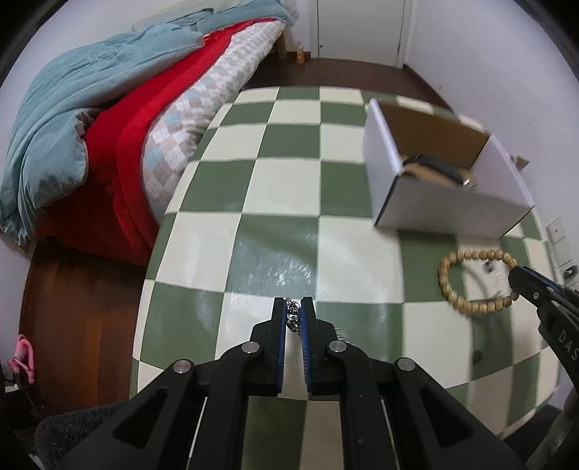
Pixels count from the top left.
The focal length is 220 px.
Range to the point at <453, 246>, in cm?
18 cm

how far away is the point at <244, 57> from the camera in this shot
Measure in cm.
50 cm

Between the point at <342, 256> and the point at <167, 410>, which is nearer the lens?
the point at <167, 410>

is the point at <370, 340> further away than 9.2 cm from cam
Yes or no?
yes

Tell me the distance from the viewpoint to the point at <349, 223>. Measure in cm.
20 cm

